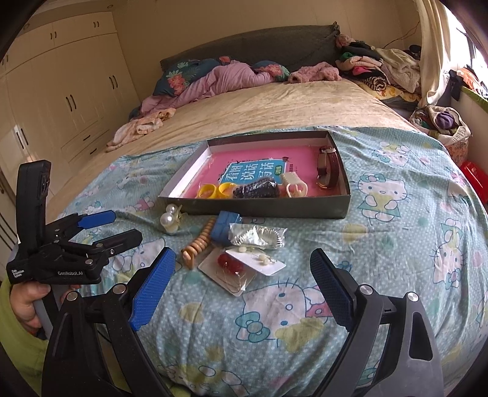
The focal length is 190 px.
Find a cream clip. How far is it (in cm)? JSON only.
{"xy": [294, 185], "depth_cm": 23.2}
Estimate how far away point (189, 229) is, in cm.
28.0
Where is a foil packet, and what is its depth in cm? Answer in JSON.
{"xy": [259, 238], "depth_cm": 22.0}
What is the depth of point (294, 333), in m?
0.15
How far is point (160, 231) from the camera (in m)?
0.30
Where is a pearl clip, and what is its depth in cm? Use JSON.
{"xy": [171, 218], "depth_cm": 27.5}
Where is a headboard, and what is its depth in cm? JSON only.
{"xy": [254, 47], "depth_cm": 148.3}
